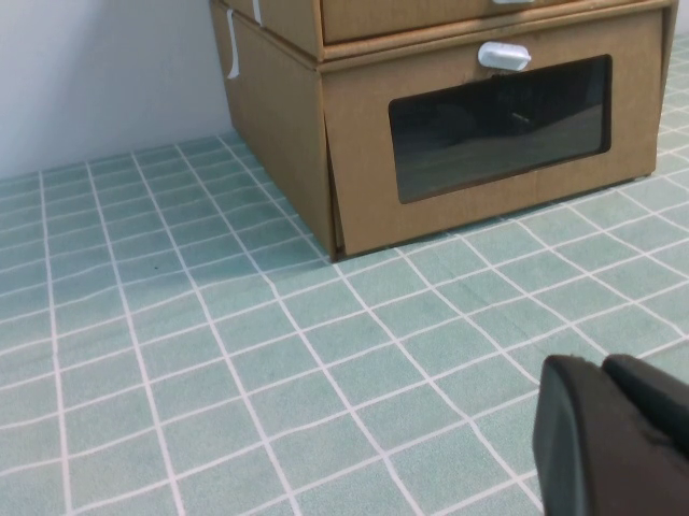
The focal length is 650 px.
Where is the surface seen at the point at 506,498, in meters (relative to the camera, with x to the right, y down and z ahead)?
(0.075, 0.103, 0.291)

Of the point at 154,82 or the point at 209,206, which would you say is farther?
the point at 154,82

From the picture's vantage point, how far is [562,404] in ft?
0.331

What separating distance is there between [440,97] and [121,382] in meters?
0.277

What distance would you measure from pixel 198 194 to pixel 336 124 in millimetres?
217

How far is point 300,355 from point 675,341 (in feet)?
0.698

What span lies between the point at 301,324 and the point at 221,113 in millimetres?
389

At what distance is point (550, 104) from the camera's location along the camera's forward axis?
0.483 metres

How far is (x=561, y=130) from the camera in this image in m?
0.497

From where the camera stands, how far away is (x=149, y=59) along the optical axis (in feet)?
2.205

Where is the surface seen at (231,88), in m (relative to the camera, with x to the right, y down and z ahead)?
(-0.109, -0.184, 0.674)

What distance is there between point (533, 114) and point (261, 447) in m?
0.313

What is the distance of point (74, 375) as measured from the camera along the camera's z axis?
0.389 meters

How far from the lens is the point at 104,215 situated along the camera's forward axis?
0.575 meters

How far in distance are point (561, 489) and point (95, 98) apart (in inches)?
26.33

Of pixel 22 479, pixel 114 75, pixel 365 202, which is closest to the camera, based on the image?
pixel 22 479

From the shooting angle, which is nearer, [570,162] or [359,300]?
[359,300]

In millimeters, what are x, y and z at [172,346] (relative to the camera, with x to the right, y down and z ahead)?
(-102, 50, 405)

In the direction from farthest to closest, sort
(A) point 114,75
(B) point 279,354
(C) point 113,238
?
(A) point 114,75 > (C) point 113,238 > (B) point 279,354

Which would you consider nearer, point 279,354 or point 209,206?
point 279,354

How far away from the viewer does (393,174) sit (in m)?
0.455

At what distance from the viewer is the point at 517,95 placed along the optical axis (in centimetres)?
46.9

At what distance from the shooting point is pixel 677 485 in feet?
0.248
